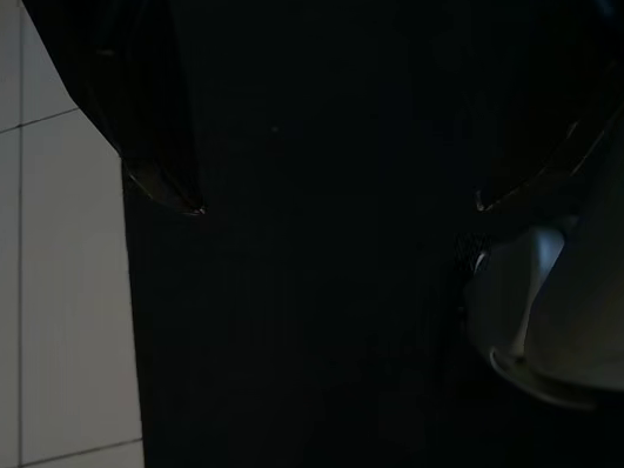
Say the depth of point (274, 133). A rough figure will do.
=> 17 inches.
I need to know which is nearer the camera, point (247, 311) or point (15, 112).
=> Point (247, 311).
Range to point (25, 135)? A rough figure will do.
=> 19 inches.
